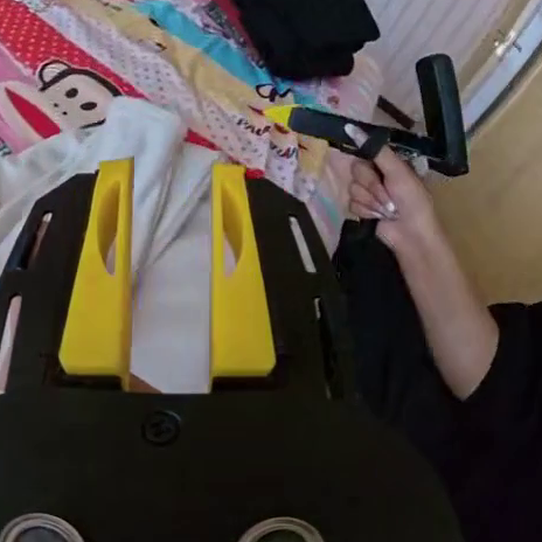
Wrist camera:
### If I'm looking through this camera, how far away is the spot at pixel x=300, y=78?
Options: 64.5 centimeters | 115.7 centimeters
64.5 centimeters

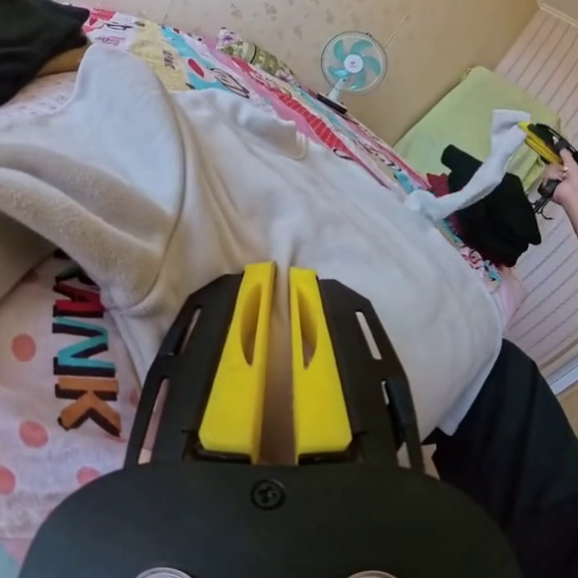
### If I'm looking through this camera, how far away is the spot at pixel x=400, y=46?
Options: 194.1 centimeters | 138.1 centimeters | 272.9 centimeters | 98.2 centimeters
138.1 centimeters

